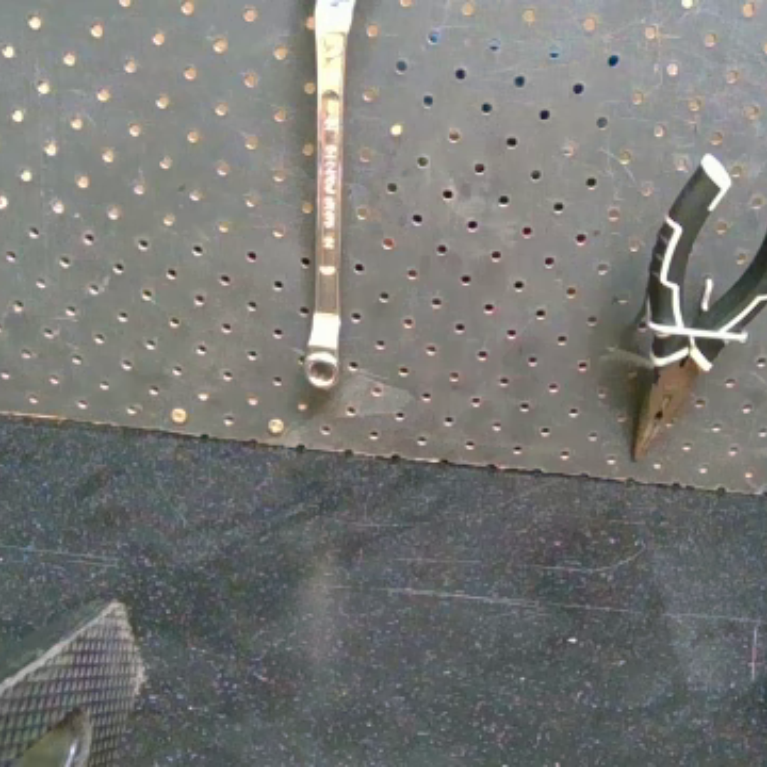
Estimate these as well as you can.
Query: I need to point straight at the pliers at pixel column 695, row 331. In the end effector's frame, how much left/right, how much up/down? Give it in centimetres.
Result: Right by 9.6 centimetres, down by 4.3 centimetres.
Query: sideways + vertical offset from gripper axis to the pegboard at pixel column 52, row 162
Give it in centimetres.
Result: Left by 19.9 centimetres, up by 2.5 centimetres.
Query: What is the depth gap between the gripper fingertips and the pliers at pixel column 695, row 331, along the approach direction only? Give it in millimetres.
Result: 226 millimetres.
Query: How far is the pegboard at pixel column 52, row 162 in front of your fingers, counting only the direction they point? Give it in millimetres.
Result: 244 millimetres.
